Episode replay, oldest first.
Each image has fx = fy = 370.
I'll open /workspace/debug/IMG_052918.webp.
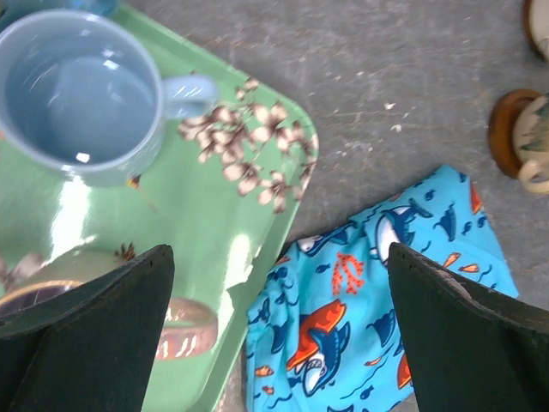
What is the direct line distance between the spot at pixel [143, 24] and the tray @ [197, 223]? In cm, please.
16.3 cm
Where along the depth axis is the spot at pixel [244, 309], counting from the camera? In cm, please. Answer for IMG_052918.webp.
32.3 cm
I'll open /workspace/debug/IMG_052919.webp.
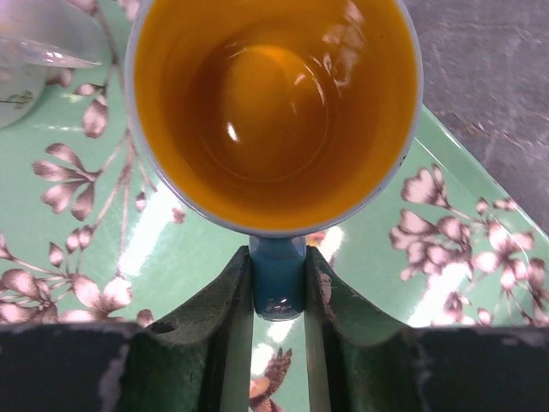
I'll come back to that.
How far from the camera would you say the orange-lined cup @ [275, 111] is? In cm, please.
13.1 cm
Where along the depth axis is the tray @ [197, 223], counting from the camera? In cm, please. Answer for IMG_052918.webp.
31.7 cm
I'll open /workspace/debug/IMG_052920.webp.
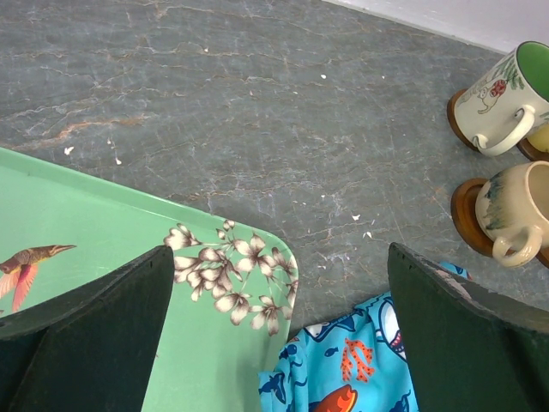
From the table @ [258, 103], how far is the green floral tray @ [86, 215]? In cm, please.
23.3 cm
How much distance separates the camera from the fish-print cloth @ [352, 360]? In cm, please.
34.5 cm
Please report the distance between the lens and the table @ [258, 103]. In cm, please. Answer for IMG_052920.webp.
45.6 cm
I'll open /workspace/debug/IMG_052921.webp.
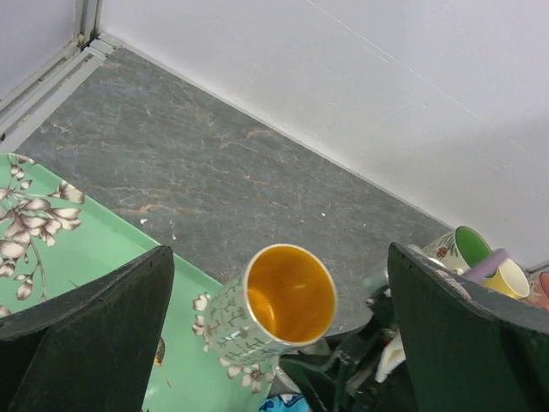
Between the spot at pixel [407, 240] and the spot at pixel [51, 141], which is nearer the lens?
The spot at pixel [51, 141]
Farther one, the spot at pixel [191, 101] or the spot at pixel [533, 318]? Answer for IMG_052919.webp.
The spot at pixel [533, 318]
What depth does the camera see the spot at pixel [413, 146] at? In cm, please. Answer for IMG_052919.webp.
22.7 cm
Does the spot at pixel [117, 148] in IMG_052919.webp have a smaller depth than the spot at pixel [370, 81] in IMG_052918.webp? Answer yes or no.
Yes
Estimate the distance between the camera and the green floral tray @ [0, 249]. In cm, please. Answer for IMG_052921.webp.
41.5 cm
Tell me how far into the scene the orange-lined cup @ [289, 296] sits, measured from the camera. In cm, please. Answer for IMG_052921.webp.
37.0 cm
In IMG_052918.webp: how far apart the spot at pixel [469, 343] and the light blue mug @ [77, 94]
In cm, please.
30.0 cm
